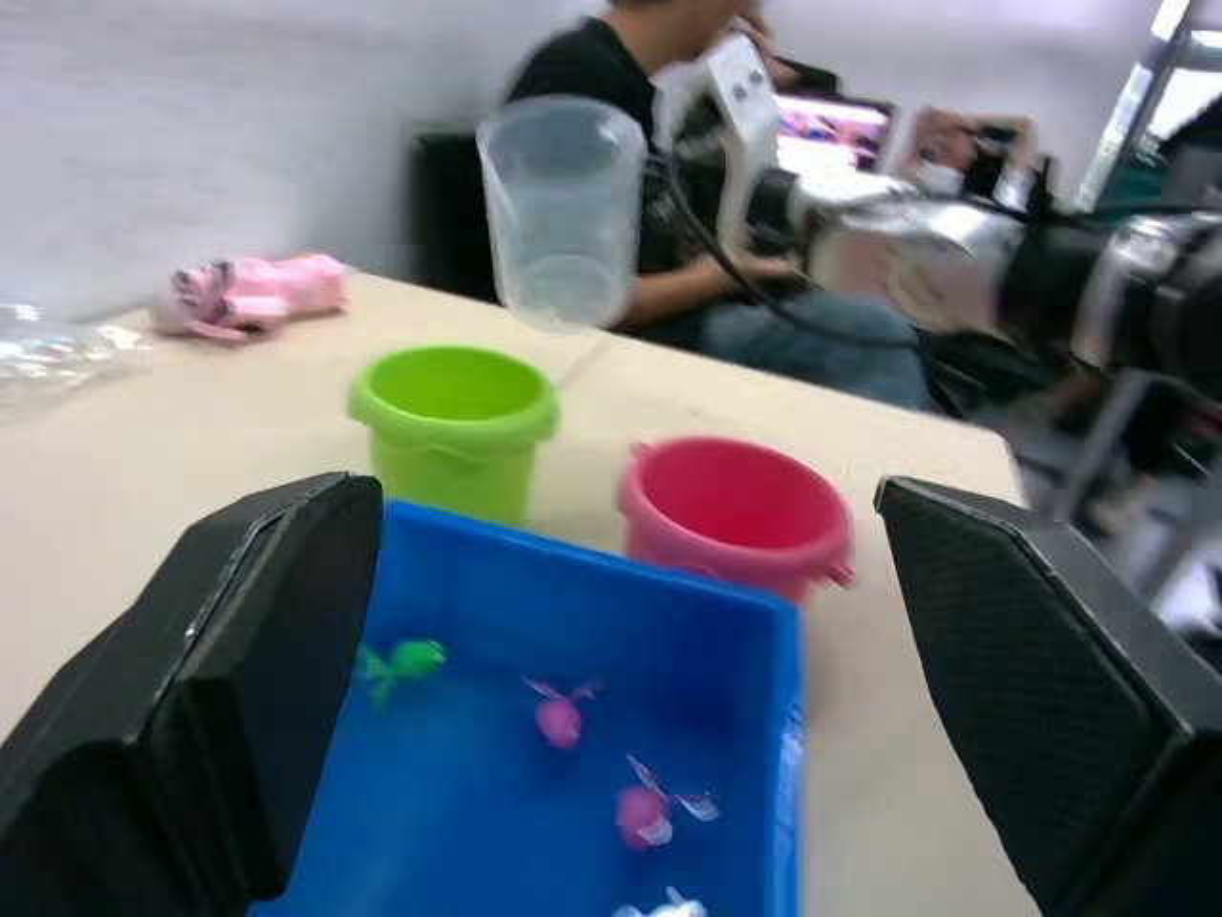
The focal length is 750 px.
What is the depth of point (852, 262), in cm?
37.9
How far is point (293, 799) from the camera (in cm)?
7.0
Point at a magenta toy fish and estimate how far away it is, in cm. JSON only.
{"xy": [642, 812], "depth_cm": 26.6}
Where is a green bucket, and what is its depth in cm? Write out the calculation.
Pixel: (443, 438)
Edges: (349, 402), (535, 447)
Size in pixels = √((535 - 349)² + (447 - 402)²) = 191 px
Real size ≈ 9.9 cm
Distance from the camera = focal length · real size / size in pixels = 750 · 9.9 / 191 = 38.9 cm
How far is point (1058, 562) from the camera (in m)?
0.069
